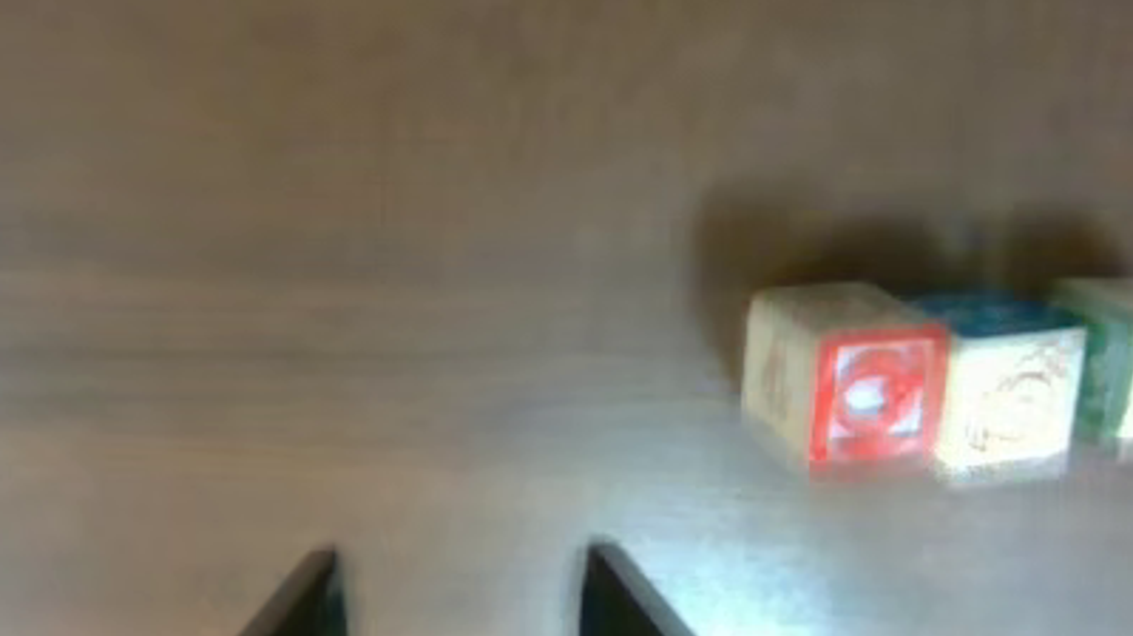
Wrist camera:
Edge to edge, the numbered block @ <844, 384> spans 43 millimetres.
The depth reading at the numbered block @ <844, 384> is 196 millimetres.
